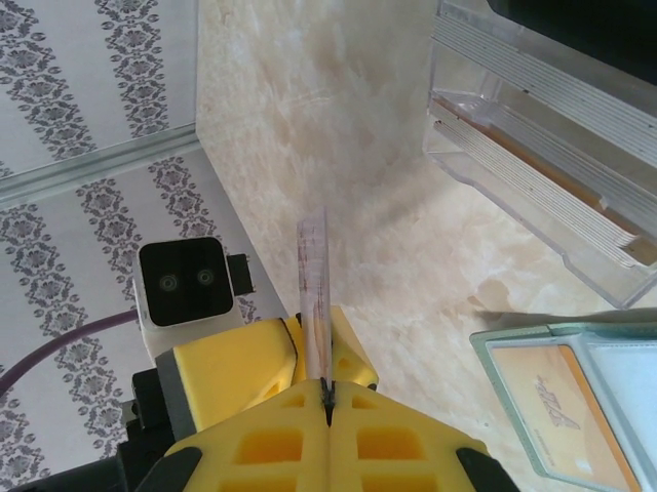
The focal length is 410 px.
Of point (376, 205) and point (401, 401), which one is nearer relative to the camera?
point (376, 205)

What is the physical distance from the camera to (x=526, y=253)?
8.64 inches

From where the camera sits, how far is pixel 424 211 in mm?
280

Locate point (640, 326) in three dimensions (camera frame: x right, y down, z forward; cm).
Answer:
(14.0, 3.4, 17.9)

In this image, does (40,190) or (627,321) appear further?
(40,190)

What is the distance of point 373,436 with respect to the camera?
70 millimetres

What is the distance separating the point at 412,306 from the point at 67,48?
0.509 meters

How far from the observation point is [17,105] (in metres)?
0.531

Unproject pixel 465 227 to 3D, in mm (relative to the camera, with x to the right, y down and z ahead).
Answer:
(85, -15, 252)

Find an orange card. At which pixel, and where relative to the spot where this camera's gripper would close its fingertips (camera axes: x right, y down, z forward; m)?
[549, 410], offset (0.135, 0.063, 0.152)

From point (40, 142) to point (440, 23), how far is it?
0.708 m

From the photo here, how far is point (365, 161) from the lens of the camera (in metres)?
0.315

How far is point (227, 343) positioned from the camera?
12.4cm

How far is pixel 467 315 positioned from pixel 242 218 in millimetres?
522

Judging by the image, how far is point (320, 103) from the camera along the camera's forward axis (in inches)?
13.25

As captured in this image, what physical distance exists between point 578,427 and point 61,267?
76.9cm

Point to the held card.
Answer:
[313, 267]

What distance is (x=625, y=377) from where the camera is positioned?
185 mm
